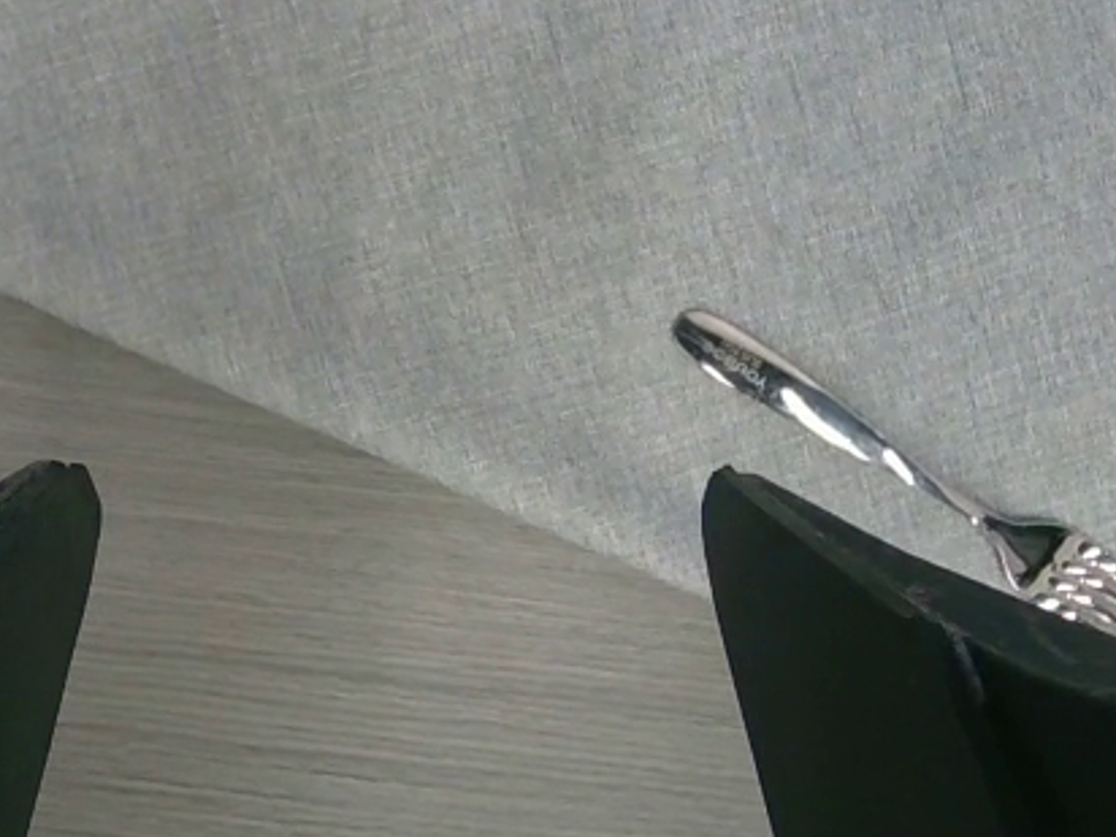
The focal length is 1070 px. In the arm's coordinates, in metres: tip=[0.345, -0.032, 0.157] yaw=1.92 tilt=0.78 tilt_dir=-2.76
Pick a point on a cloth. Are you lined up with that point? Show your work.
Cloth: pixel (849, 28)
Where the gripper would land if it went straight down: (418, 374)
Error right in the picture ≈ 0.111 m
Error up in the picture ≈ 0.091 m
Picture right, in the arm's axes = (cos(yaw), sin(yaw)) = (cos(1.92), sin(1.92)) = (-0.342, 0.940)
Picture up, in the arm's axes = (-sin(yaw), cos(yaw)) = (-0.940, -0.342)
Move = error right × picture right + error up × picture up = 0.111 × (-0.342, 0.940) + 0.091 × (-0.940, -0.342) = (-0.124, 0.073) m
Target = tip + move = (0.345, -0.032) + (-0.124, 0.073) = (0.221, 0.041) m
Length of the move = √((-0.124)² + 0.073²) = 0.144 m
Lined up (within 0.02 m)? 0.144 ≥ 0.02, so no
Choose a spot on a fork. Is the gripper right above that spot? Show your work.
Fork: pixel (1055, 567)
Where the gripper would land if it went straight down: (418, 374)
Error right in the picture ≈ 0.173 m
Error up in the picture ≈ -0.053 m
Picture right, in the arm's axes = (cos(yaw), sin(yaw)) = (cos(1.92), sin(1.92)) = (-0.342, 0.940)
Picture up, in the arm's axes = (-sin(yaw), cos(yaw)) = (-0.940, -0.342)
Move = error right × picture right + error up × picture up = 0.173 × (-0.342, 0.940) + (-0.053) × (-0.940, -0.342) = (-0.009, 0.181) m
Target = tip + move = (0.345, -0.032) + (-0.009, 0.181) = (0.336, 0.149) m
Length of the move = √((-0.009)² + 0.181²) = 0.181 m
Lined up (within 0.02 m)? 0.181 ≥ 0.02, so no
